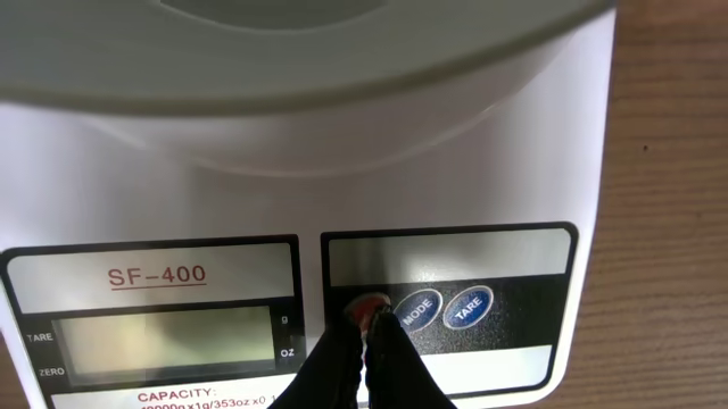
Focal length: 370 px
Given that the scale at <279, 168> won't move, must the blue TARE button at <469, 307> go left or right to reach it? Answer: left
Which vertical direction in the image is the blue TARE button at <469, 307> from the scale at <279, 168>? Answer up or down. Answer: down
